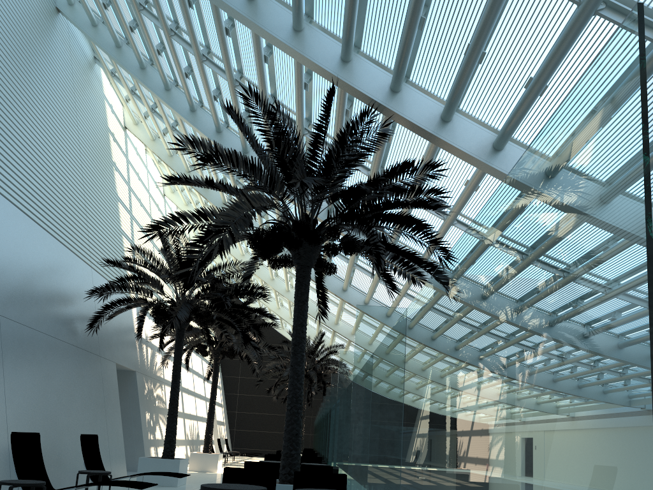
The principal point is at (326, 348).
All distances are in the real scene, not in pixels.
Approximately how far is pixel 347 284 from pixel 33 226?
35.5 feet

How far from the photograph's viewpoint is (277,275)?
91.1 ft

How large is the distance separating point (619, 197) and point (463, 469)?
1.90 metres

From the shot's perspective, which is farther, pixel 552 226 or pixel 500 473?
pixel 500 473

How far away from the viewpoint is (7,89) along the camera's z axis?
1193 cm

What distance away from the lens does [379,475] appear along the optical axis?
5272mm

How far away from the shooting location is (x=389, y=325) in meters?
5.52

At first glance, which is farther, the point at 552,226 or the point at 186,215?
the point at 186,215

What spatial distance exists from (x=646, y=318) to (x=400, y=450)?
3.93 m

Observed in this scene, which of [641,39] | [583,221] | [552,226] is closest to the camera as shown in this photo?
[641,39]

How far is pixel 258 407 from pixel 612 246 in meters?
37.8

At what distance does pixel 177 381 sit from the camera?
14436 millimetres

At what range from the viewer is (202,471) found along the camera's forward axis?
1941 cm

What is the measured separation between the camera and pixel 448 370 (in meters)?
3.70

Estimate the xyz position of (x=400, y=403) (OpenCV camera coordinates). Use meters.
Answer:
(0.71, 0.53, 5.39)

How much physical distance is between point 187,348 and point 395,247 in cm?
1116

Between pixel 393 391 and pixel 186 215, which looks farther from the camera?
pixel 186 215

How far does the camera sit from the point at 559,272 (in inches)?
82.8

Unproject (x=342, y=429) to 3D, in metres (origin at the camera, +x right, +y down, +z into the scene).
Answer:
(0.23, 1.18, 8.15)

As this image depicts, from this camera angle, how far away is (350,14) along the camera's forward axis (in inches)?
319

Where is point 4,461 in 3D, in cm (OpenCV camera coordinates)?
(-554, 194, 955)

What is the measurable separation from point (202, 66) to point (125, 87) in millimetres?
7344

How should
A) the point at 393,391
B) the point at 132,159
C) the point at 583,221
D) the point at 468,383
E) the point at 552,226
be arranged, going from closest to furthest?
1. the point at 583,221
2. the point at 552,226
3. the point at 468,383
4. the point at 393,391
5. the point at 132,159
